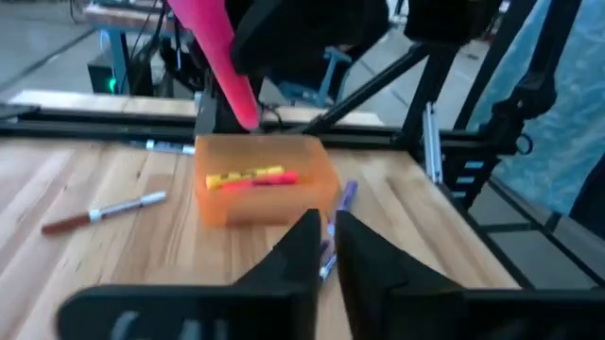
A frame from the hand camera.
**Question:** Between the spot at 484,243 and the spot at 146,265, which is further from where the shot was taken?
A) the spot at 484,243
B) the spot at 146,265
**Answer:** A)

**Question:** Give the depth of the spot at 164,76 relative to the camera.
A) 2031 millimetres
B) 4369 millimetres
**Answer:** A)

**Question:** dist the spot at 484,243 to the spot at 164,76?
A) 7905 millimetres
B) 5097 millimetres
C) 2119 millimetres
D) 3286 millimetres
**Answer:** C)

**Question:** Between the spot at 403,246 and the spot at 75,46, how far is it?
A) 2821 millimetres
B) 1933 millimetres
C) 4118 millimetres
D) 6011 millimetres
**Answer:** C)

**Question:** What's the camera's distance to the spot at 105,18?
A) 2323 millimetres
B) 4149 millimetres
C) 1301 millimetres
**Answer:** C)

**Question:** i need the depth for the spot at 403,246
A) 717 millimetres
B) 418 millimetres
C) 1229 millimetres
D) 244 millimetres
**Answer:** B)

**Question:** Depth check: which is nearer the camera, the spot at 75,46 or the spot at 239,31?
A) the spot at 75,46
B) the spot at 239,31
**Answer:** B)

